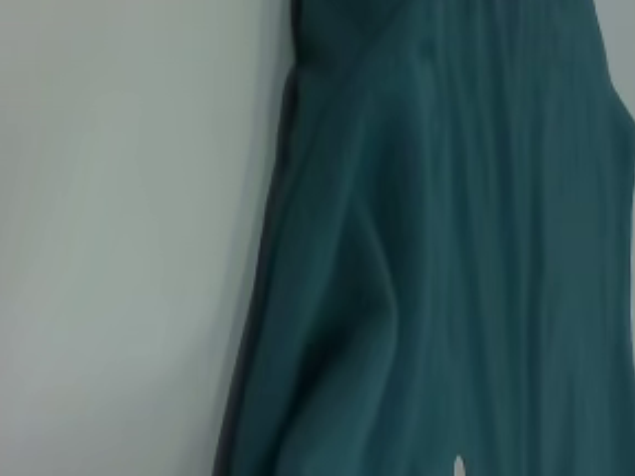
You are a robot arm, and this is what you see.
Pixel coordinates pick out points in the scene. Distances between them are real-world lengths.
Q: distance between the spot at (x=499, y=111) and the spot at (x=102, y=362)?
around 13.1in
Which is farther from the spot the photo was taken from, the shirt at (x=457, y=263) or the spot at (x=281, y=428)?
the shirt at (x=457, y=263)
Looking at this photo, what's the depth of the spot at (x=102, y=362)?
around 7.9in
